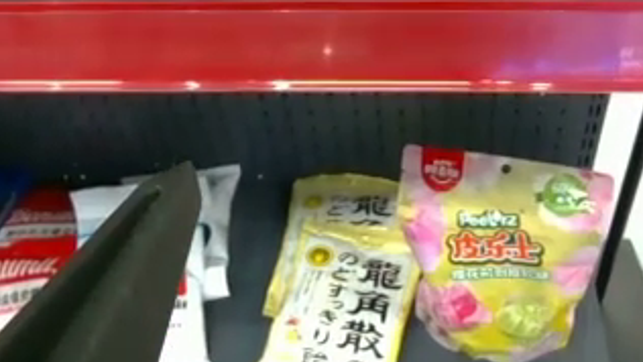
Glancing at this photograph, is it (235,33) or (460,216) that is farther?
(460,216)

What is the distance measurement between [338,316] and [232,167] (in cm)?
24.5

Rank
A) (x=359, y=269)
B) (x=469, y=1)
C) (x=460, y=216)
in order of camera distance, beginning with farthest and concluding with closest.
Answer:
(x=359, y=269) > (x=460, y=216) > (x=469, y=1)

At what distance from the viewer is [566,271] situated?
1.751 ft

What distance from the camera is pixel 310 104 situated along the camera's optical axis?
2.402 ft

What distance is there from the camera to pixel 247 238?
2.472 feet

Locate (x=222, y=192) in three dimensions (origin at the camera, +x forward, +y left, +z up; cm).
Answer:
(77.3, 10.8, -1.4)

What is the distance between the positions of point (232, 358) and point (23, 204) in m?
0.348

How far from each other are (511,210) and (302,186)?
308mm

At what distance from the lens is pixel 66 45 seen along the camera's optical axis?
0.323 metres

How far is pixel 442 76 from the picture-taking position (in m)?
0.300

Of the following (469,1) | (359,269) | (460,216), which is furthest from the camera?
(359,269)

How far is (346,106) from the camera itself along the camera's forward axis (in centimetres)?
72.7

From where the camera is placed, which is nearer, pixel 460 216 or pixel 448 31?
pixel 448 31

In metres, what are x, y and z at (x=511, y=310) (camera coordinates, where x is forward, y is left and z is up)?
(0.571, -0.169, -0.115)

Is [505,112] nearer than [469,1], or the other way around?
[469,1]

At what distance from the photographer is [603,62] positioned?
11.28 inches

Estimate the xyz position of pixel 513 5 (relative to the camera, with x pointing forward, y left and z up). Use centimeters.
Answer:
(28.4, -8.4, 7.6)

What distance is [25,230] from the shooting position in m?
0.776

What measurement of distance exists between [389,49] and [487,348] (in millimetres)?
393

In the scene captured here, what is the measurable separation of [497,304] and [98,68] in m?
0.391

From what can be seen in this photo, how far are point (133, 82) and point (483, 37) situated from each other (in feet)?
0.530

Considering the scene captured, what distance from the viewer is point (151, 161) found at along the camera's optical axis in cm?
82.0
